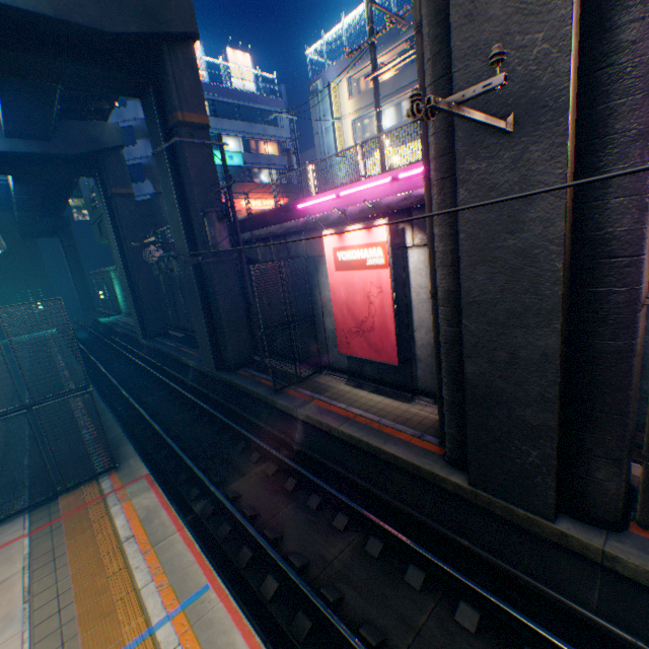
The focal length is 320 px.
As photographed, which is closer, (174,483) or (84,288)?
(174,483)

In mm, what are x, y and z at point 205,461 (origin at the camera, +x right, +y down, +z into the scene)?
(-4005, 4618, 10906)

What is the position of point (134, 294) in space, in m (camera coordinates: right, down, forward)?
(-14.84, -2.33, 25.33)

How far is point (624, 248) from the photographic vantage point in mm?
4438

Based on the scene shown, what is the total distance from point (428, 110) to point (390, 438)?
24.6 ft

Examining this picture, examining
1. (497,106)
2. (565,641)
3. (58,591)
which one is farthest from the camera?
(58,591)

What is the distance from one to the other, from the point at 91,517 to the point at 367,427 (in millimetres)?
6959

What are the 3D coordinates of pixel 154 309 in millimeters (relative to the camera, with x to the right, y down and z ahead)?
(-13438, -1163, 25672)

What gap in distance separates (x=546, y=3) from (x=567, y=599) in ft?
28.8

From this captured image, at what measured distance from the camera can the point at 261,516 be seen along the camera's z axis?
8297mm

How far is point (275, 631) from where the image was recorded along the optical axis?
5.91 metres

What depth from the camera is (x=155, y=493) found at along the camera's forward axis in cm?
787

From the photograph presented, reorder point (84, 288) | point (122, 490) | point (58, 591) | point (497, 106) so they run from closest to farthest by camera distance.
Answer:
point (497, 106) < point (58, 591) < point (122, 490) < point (84, 288)

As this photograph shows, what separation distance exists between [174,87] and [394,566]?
56.5ft

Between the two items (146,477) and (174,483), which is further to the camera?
(174,483)

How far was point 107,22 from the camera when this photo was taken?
1083 centimetres

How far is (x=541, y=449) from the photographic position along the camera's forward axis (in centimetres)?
552

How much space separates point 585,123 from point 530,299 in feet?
8.00

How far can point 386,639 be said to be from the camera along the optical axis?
5402mm

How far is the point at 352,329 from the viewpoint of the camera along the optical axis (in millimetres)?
11086

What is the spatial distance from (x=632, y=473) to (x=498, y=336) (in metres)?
4.32

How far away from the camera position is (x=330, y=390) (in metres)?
12.0
